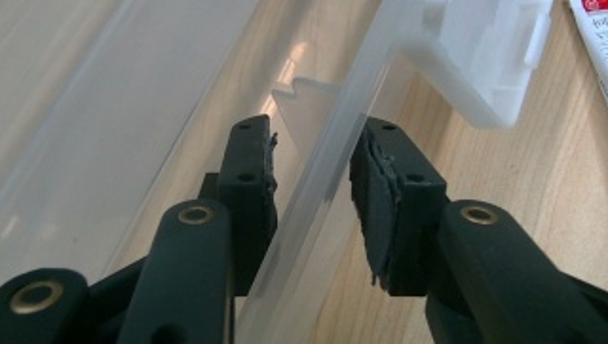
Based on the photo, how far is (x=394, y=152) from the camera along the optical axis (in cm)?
8.9

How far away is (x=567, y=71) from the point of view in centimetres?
18.5

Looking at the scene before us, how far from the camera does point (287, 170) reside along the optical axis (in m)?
0.187

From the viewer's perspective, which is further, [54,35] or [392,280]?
[54,35]

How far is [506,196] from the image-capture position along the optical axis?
171 millimetres

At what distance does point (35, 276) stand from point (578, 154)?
0.190 m

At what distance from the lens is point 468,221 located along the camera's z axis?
75 mm

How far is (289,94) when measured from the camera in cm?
20.1

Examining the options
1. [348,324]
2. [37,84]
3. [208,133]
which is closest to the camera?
[348,324]

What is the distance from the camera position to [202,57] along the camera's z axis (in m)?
0.218

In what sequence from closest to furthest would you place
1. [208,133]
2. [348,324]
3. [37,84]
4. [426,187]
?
[426,187] → [348,324] → [208,133] → [37,84]

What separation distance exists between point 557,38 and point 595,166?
0.205 feet

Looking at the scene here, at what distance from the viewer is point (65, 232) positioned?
0.192m

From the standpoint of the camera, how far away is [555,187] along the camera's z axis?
0.169 m

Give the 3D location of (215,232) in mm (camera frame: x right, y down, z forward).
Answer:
(-15, 11, 72)

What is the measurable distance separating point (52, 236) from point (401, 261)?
177mm

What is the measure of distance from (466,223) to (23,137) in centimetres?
22.7

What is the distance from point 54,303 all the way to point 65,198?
163 mm

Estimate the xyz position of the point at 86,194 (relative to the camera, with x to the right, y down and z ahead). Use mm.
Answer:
(-107, 11, 197)

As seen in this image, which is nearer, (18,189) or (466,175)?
(466,175)

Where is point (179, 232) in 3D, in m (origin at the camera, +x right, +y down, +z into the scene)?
(-0.022, 0.011, 0.071)

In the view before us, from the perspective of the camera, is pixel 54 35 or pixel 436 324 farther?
pixel 54 35

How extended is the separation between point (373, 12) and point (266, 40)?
0.057 metres
